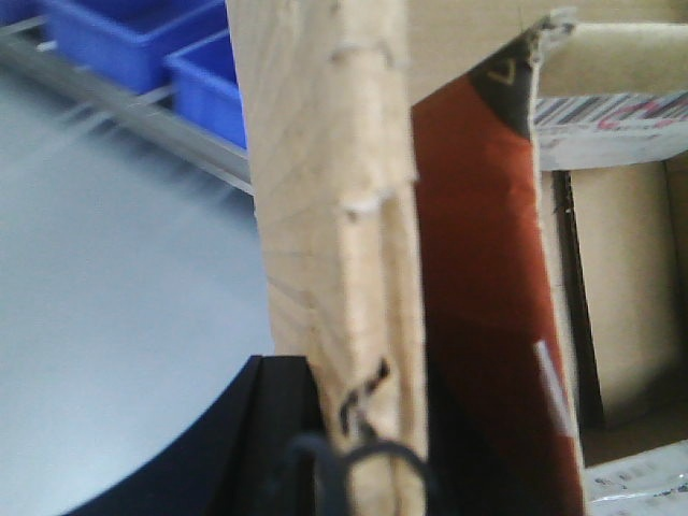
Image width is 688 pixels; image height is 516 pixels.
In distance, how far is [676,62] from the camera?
164mm

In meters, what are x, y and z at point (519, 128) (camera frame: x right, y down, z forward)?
(0.047, -0.027, 0.133)

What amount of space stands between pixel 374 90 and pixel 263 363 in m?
0.059

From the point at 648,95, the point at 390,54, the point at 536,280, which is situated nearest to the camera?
the point at 390,54

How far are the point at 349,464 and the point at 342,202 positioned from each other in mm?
33

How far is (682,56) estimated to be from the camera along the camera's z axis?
0.529 feet

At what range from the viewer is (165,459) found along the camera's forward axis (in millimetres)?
72

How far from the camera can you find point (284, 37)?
9.8cm

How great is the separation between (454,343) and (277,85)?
0.079m

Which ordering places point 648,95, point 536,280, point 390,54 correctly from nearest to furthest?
point 390,54 < point 536,280 < point 648,95

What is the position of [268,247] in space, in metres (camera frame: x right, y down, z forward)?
(-0.022, 0.004, 0.181)

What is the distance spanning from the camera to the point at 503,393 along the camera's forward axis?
12.8 cm

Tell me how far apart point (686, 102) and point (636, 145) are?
2.31 inches

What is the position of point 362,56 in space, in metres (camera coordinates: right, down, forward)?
(0.004, -0.021, 0.063)

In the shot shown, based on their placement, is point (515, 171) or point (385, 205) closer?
point (385, 205)

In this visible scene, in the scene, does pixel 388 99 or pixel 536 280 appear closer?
pixel 388 99

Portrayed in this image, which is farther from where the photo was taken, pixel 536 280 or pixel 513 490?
pixel 536 280

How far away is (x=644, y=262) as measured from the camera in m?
0.291

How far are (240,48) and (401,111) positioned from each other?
0.446 ft

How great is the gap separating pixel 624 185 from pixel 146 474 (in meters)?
0.295

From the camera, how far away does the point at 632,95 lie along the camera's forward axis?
178 millimetres

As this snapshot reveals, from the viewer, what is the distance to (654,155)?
273 millimetres

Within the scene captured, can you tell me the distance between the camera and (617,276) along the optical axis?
279 mm
